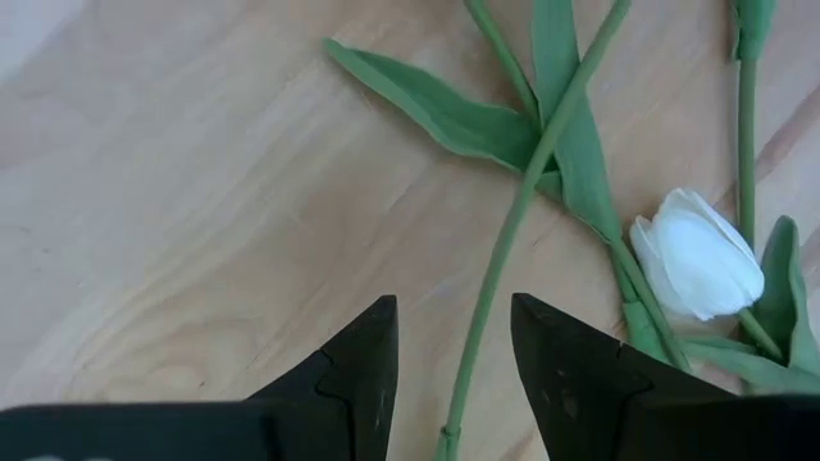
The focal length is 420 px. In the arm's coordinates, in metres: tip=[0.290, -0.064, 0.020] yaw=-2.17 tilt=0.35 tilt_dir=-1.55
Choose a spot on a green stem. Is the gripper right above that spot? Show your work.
Green stem: at (493, 274)
Where the gripper would land: (423, 283)
Gap right in the image ~ 0.023 m
Gap up in the image ~ 0.002 m
Image right, in the arm's axes = (cos(yaw), sin(yaw)) = (cos(-2.17), sin(-2.17)) = (-0.564, -0.826)
Image up, in the arm's axes = (-sin(yaw), cos(yaw)) = (0.826, -0.564)
Move = gap right * image right + gap up * image up = 0.023 * (-0.564, -0.826) + 0.002 * (0.826, -0.564) = (-0.011, -0.020) m
New position = tip + move = (0.290, -0.064) + (-0.011, -0.020) = (0.279, -0.084) m
Distance to move = sqrt((-0.011)**2 + (-0.020)**2) = 0.023 m
Lined up (within 0.02 m)? 0.023 >= 0.02, so no
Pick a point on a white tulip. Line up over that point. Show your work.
White tulip: at (698, 258)
Where the gripper would land: (423, 283)
Gap right in the image ~ 0.083 m
Gap up in the image ~ 0.008 m
Image right, in the arm's axes = (cos(yaw), sin(yaw)) = (cos(-2.17), sin(-2.17)) = (-0.564, -0.826)
Image up, in the arm's axes = (-sin(yaw), cos(yaw)) = (0.826, -0.564)
Move = gap right * image right + gap up * image up = 0.083 * (-0.564, -0.826) + 0.008 * (0.826, -0.564) = (-0.040, -0.073) m
New position = tip + move = (0.290, -0.064) + (-0.040, -0.073) = (0.250, -0.137) m
Distance to move = sqrt((-0.040)**2 + (-0.073)**2) = 0.083 m
Lined up to begin with (within 0.02 m)? 0.083 >= 0.02, so no
